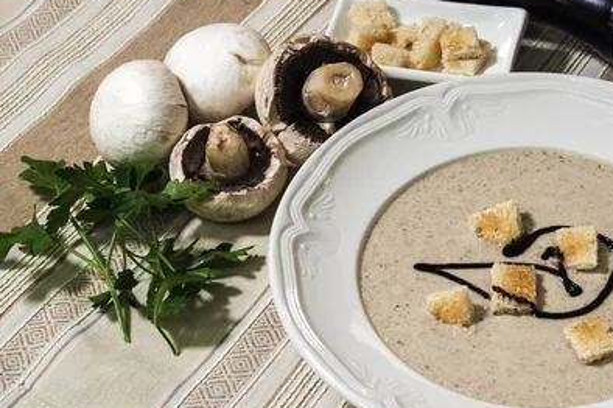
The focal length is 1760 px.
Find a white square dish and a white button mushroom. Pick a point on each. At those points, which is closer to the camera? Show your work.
White square dish: at (453, 13), depth ≈ 81.4 cm
White button mushroom: at (231, 167), depth ≈ 71.9 cm
Comparison: 71.9 < 81.4
Answer: white button mushroom
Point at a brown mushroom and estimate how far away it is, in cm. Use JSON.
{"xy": [316, 91], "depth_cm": 73.3}
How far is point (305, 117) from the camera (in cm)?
74.2
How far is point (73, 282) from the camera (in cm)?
71.1
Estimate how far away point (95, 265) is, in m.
0.70
